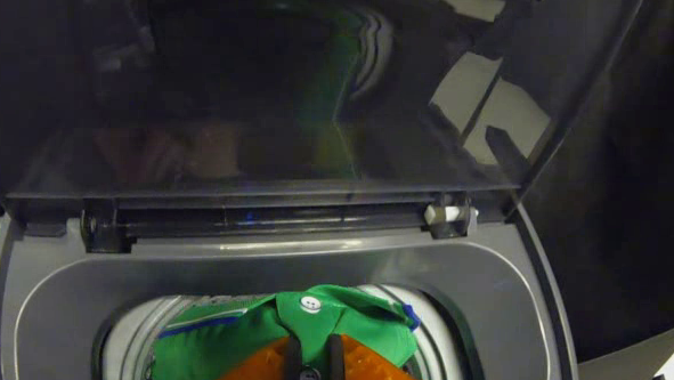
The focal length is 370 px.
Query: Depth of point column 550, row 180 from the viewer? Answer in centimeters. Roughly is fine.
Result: 71 cm, roughly.
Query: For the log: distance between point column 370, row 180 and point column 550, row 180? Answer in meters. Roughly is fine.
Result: I get 0.64 m.
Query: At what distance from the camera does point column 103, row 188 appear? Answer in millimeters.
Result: I'd estimate 196 mm.
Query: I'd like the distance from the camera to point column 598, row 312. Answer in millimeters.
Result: Depth: 636 mm.
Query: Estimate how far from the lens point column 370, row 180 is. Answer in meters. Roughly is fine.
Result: Roughly 0.24 m from the viewpoint.
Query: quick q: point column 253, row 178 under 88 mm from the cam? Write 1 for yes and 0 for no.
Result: 0
